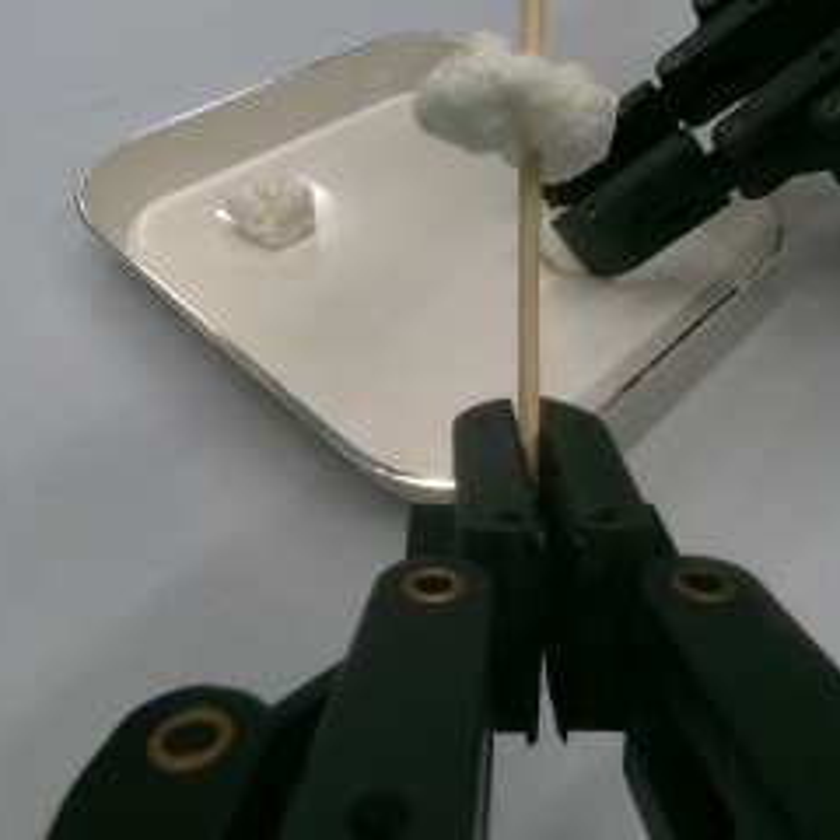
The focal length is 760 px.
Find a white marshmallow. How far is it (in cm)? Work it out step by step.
Pixel: (267, 201)
Edge pixels: (229, 211), (313, 211)
Apparent size = 313 − 229 = 84 px
Actual size ≈ 2.2 cm
Distance from the camera = focal length × actual size / apparent size = 760 × 2.2 / 84 = 19.9 cm
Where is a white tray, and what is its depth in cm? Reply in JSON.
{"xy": [362, 320], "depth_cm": 19.4}
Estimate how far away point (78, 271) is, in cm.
20.1
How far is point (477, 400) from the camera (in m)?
0.181
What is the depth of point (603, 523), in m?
0.077
